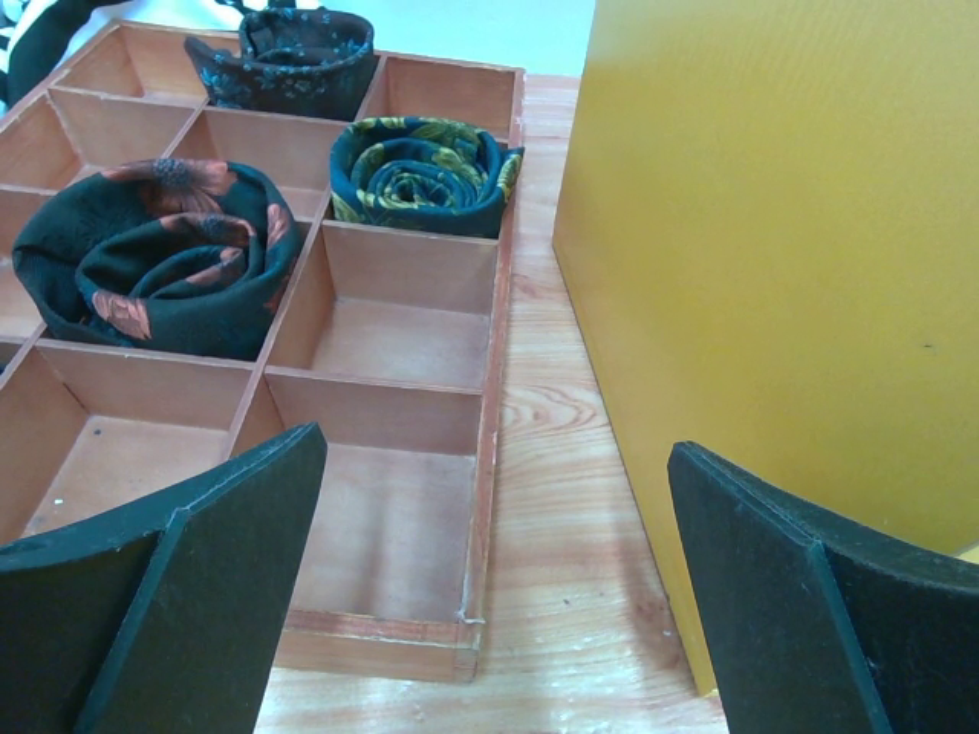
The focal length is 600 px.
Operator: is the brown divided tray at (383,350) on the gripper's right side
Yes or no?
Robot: no
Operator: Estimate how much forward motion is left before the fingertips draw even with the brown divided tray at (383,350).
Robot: 4 in
